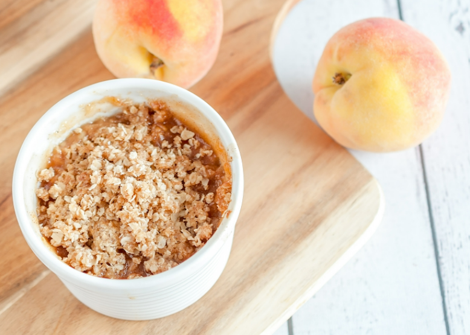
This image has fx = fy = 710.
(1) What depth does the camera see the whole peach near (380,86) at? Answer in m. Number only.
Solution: 0.340
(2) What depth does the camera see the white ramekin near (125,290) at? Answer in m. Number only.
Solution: 0.281
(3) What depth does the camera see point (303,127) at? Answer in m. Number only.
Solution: 0.375
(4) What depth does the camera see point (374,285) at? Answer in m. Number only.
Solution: 0.385
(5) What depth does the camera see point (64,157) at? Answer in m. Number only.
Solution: 0.318
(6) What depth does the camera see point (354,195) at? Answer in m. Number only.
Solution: 0.362
